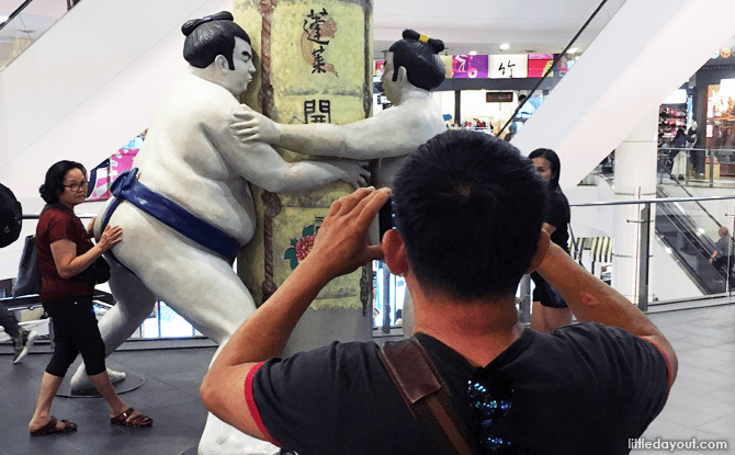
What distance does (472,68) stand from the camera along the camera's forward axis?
19.4m

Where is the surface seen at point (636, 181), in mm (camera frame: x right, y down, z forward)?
(3403, -582, 10070)

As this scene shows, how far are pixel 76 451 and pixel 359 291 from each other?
140 cm

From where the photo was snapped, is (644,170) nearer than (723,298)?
No

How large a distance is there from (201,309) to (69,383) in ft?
5.62

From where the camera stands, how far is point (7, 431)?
11.9 feet

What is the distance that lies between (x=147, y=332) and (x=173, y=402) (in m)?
1.52

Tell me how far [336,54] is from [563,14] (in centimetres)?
895

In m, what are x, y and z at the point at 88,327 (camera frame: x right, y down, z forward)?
(-1.24, 0.44, 3.55)

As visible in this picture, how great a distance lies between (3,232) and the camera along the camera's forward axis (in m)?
3.76

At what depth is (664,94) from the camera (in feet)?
26.4

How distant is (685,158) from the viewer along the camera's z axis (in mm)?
14703

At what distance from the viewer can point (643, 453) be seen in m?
3.43

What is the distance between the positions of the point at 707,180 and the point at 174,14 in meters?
10.6

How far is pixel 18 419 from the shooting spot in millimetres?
3805

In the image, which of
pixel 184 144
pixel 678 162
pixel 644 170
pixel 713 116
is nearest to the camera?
pixel 184 144

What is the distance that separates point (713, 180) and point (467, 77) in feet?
22.4

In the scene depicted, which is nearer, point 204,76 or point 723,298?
point 204,76

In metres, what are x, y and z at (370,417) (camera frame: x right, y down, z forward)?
(0.00, 0.26, 1.09)

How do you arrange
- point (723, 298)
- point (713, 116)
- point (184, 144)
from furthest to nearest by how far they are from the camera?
point (713, 116), point (723, 298), point (184, 144)

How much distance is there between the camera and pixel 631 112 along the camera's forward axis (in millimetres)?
8219

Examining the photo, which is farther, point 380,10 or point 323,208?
point 380,10

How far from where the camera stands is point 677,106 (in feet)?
72.3
